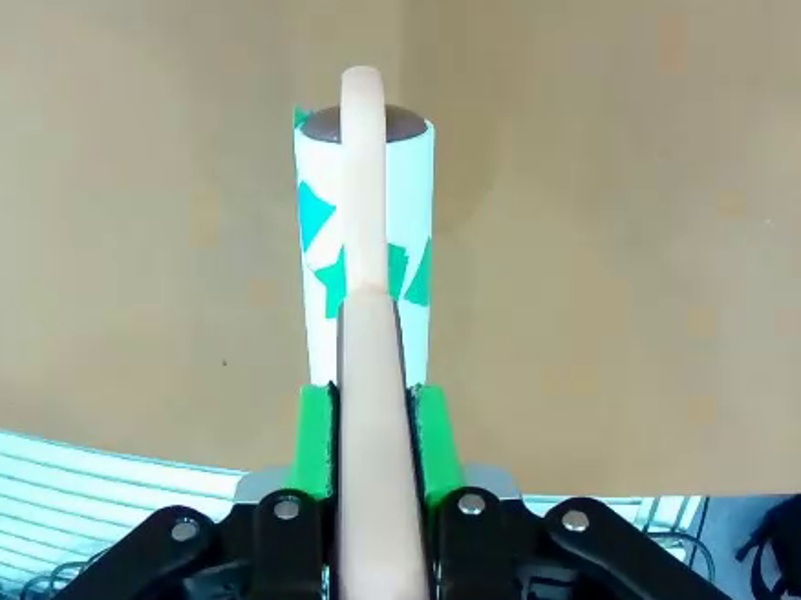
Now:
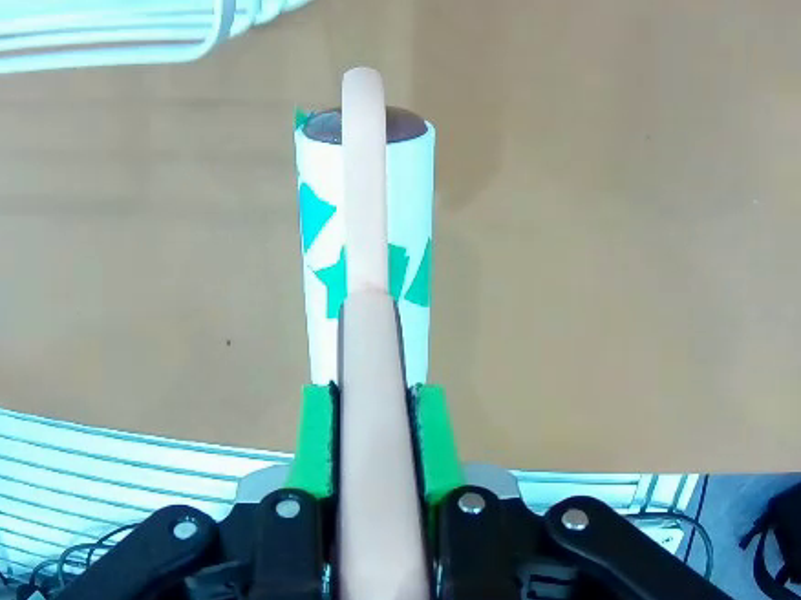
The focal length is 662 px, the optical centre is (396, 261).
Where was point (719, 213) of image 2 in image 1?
[722, 226]
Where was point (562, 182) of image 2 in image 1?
[561, 194]
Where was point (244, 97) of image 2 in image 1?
[233, 107]
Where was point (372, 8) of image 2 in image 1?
[365, 15]
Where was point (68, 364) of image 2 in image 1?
[55, 380]
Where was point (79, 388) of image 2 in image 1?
[66, 405]
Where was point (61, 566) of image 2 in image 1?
[52, 582]
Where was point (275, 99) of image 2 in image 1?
[265, 109]
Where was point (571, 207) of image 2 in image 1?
[570, 221]
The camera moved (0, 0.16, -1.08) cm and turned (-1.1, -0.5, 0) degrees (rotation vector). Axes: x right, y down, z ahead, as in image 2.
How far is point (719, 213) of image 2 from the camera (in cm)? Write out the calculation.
Same point in image 1: (722, 226)
Lens distortion: too large to triangulate
Depth by eye ≈ 34.8 cm
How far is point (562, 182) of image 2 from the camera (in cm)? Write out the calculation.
Same point in image 1: (561, 194)
Lens distortion: small
Corrected for the turn = (561, 194) rotated by (1.1, 0.5, 0) degrees = (568, 181)
Parallax in x = 568 - 562 = 6 px, too small to triangulate
Depth by eye ≈ 34.8 cm
